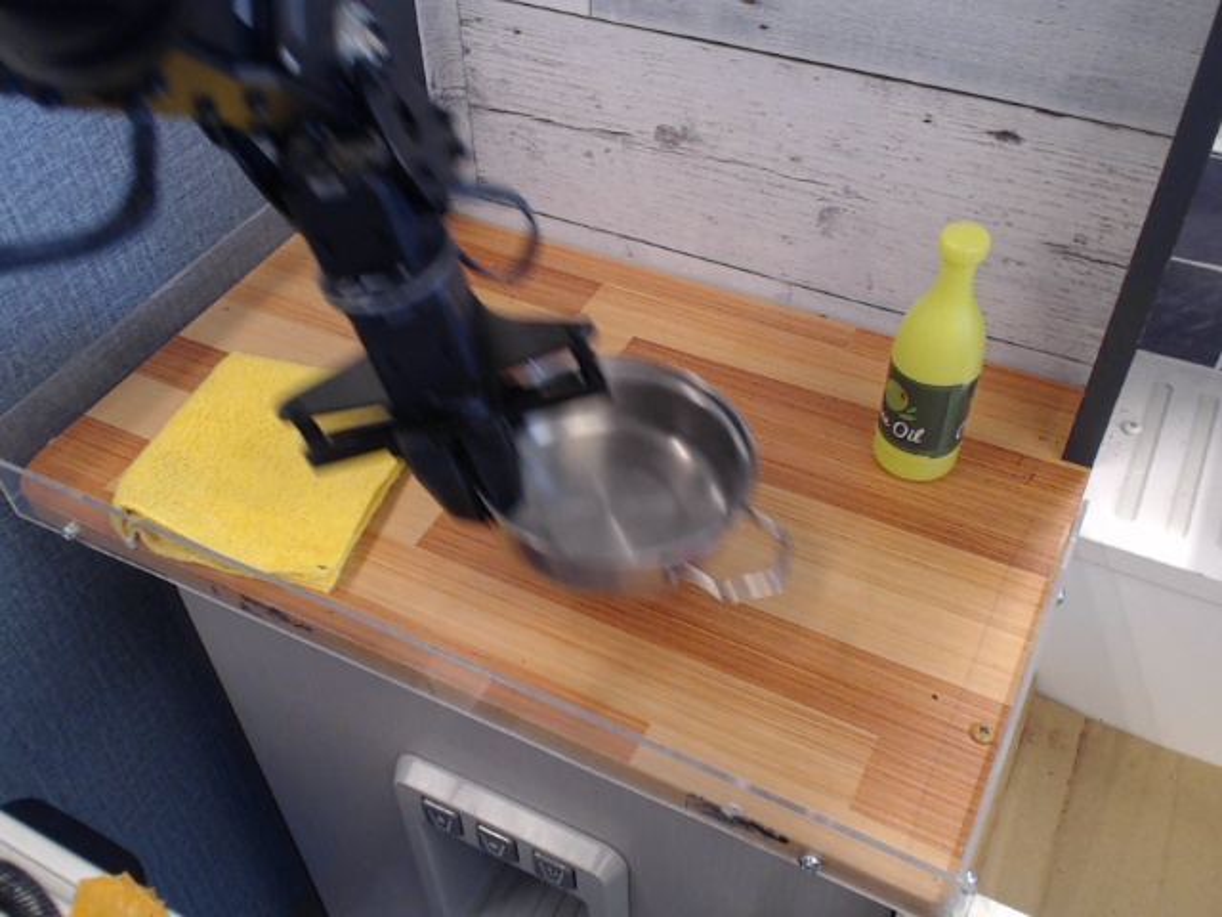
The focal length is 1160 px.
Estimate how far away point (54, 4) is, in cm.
19.2
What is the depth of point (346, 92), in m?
0.272
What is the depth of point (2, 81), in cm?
22.4
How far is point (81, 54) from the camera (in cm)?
20.1
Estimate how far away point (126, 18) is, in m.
0.197
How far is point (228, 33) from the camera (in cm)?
23.2
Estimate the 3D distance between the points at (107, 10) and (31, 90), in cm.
5.0
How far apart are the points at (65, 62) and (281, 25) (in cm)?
5.3
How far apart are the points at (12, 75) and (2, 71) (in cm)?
0.3
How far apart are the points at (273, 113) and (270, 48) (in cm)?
3.1
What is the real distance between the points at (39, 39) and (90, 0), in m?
0.014
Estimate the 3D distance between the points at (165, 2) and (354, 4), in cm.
8.9
